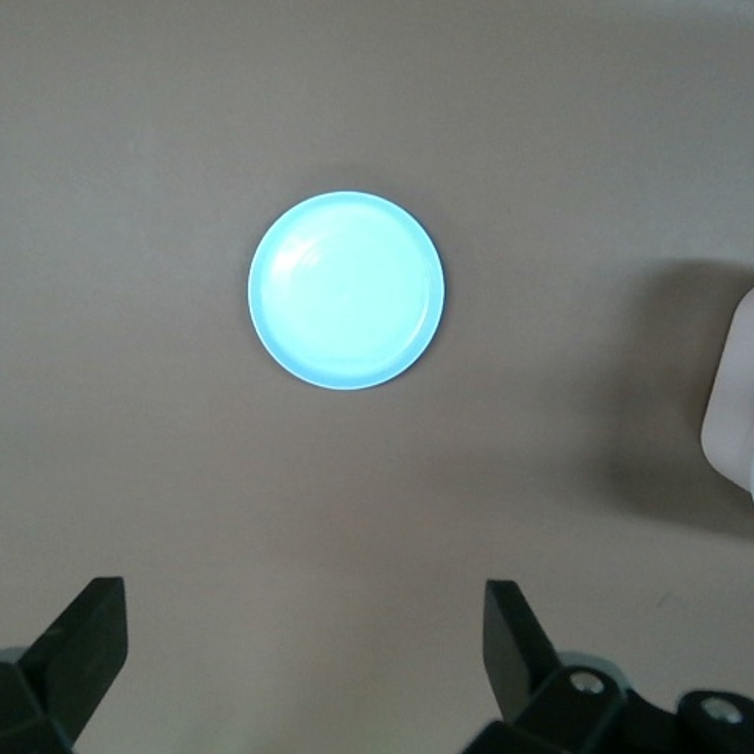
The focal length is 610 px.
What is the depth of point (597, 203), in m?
0.568
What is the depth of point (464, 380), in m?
0.599
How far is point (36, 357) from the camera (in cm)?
62.0
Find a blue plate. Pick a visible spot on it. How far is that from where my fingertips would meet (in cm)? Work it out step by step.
Where the fingertips would meet: at (304, 614), depth ≈ 16.4 cm
Blue plate: at (346, 289), depth ≈ 58.7 cm
Ahead = object depth − fingertip depth = 58.7 − 16.4 = 42.3 cm
Right of the fingertips ≈ 1.4 cm
Down from the fingertips ≈ -15.3 cm
Distance = √(ahead² + right² + down²) = √(42.3² + 1.4² + (-15.3)²) = 45.0 cm
